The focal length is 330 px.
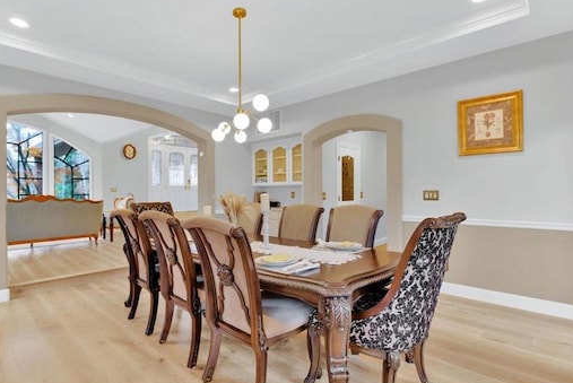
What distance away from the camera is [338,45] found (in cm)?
337

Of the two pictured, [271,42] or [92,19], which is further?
[271,42]

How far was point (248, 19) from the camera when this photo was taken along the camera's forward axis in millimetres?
2793

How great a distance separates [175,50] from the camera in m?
3.33

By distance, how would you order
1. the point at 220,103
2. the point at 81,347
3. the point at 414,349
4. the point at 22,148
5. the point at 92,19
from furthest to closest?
the point at 22,148 → the point at 220,103 → the point at 92,19 → the point at 81,347 → the point at 414,349

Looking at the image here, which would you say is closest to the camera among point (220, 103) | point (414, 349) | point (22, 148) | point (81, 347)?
point (414, 349)

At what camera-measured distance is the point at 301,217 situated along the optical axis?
3.10m

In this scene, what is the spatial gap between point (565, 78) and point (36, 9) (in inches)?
175

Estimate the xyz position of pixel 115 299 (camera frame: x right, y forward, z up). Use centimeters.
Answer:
(-181, 335, -115)

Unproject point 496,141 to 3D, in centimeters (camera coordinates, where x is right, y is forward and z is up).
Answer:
(204, 333, 48)

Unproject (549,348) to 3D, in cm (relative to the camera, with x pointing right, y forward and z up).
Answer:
(185, 240, -111)

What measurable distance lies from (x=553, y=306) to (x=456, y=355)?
1.46 metres

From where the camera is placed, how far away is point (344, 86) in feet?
14.2

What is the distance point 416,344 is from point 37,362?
2359 millimetres

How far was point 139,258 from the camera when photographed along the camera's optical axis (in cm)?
275

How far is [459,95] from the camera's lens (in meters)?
3.55

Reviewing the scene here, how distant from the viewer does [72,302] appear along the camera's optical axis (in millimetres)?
3245

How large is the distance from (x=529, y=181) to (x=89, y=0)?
403 cm

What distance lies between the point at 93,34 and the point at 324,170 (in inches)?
147

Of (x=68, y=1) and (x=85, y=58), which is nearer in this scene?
(x=68, y=1)

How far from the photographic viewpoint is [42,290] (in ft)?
11.8

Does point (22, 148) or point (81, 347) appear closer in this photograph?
point (81, 347)

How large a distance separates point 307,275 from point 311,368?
653 mm
